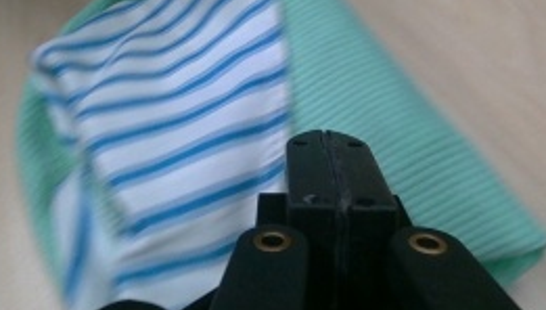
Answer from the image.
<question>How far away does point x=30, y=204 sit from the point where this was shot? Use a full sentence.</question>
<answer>Point x=30, y=204 is at a depth of 15.9 cm.</answer>
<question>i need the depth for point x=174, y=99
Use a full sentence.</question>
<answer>Point x=174, y=99 sits 15.8 cm from the camera.</answer>
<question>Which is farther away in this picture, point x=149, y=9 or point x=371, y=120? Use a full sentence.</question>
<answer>Of point x=149, y=9 and point x=371, y=120, the camera is farther from point x=149, y=9.</answer>
